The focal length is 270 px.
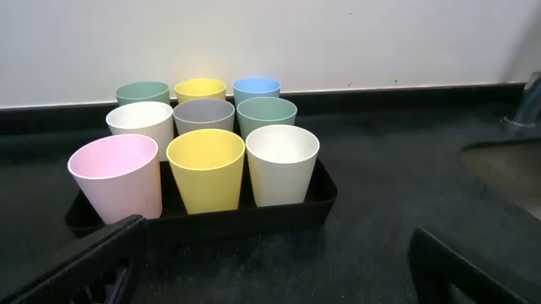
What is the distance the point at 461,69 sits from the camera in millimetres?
568

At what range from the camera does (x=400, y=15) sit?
48.0cm

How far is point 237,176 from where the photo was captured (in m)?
0.256

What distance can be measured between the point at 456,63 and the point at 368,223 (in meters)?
0.460

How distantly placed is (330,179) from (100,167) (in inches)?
9.38

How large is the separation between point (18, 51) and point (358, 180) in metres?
0.531

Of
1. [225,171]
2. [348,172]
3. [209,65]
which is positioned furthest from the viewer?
[209,65]

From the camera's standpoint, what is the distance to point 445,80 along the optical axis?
1.880 feet

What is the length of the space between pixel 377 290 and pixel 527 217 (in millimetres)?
228

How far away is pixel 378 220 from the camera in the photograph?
308 millimetres

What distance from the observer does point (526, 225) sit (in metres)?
0.307

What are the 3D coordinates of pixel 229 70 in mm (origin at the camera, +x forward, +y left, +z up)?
(475, 61, 143)

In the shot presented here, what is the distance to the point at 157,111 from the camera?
365mm

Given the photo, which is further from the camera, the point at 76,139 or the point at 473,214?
the point at 76,139

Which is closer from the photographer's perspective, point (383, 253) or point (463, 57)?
point (383, 253)

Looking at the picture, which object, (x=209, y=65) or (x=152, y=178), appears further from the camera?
(x=209, y=65)

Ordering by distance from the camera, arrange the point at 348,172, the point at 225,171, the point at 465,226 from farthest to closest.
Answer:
the point at 348,172
the point at 465,226
the point at 225,171

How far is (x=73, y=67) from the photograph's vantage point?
0.428 metres

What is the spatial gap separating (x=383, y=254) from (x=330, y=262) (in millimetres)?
55

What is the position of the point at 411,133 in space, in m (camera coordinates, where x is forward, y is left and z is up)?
(0.493, -0.265, 0.034)

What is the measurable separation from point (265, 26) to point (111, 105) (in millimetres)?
288

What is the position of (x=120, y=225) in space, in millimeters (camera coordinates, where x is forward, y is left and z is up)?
(93, 49, -25)

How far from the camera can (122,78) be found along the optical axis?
1.481 feet
